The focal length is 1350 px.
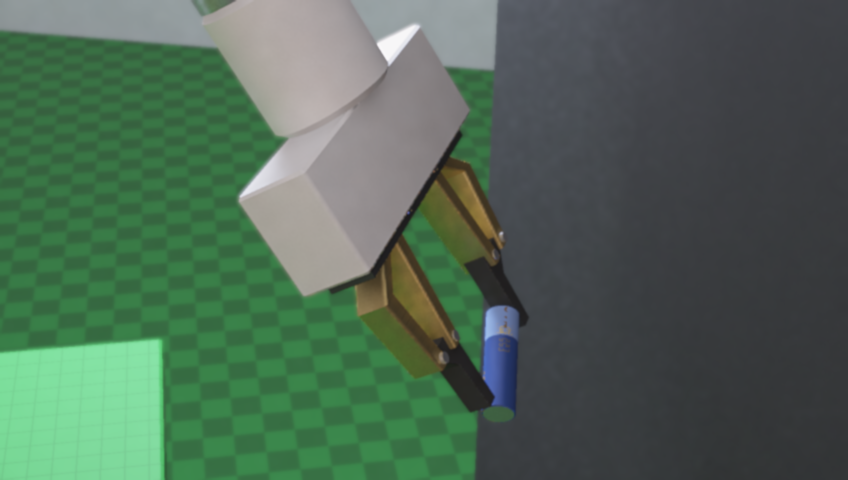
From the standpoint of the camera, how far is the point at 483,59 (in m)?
3.202

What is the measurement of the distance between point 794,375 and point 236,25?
9.13 inches

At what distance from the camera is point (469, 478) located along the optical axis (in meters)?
1.974

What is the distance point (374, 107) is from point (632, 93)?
11.9cm

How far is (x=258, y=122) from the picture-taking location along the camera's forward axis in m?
2.953

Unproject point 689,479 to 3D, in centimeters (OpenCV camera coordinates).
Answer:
(10.6, 9.6, 54.0)

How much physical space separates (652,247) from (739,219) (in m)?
0.096

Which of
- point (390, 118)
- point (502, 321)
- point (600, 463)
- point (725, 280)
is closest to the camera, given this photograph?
point (725, 280)

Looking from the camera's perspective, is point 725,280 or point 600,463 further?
point 600,463

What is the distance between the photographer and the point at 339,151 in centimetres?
49.4

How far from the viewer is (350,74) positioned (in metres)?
0.505

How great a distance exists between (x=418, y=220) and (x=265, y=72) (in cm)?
210.3

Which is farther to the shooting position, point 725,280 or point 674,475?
point 674,475

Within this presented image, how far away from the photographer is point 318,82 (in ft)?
1.646

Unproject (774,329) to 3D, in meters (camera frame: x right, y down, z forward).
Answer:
(0.116, 0.030, 0.447)

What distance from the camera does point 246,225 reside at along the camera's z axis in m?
2.577

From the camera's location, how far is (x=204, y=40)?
3.293 metres

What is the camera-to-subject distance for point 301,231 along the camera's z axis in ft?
1.588

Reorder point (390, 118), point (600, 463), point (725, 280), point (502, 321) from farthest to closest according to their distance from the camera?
point (600, 463)
point (502, 321)
point (390, 118)
point (725, 280)

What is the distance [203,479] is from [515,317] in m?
1.459

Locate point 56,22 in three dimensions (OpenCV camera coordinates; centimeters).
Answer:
(-90.4, -53.5, 333.2)

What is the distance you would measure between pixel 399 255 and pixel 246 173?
2263 mm

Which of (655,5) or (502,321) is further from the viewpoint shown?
(502,321)
